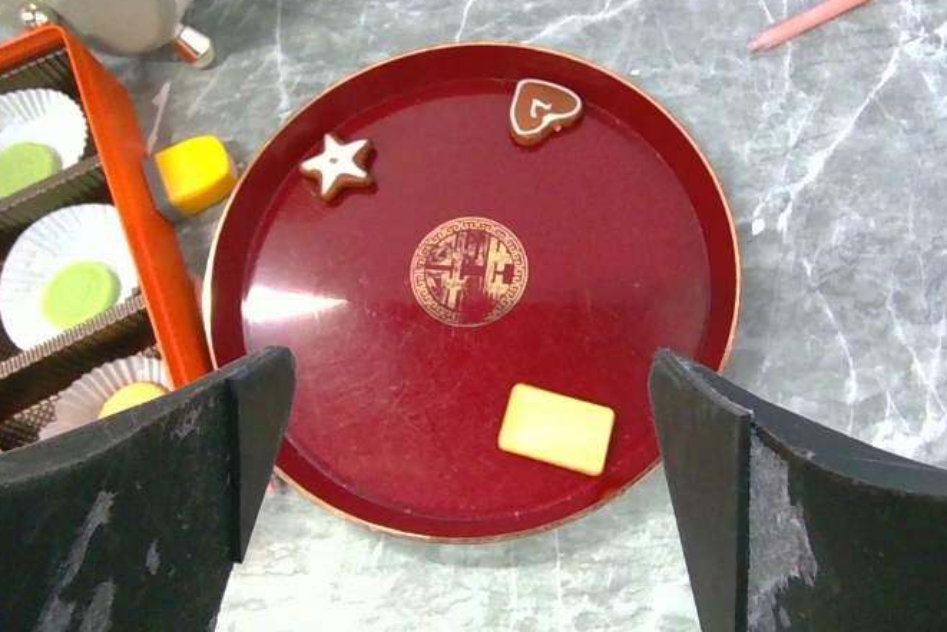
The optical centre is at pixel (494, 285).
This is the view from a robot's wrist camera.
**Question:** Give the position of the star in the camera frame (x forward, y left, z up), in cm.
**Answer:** (39.4, 9.9, 7.5)

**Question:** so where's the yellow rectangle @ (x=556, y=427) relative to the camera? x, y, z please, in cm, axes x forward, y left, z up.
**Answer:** (32.6, -3.3, -7.5)

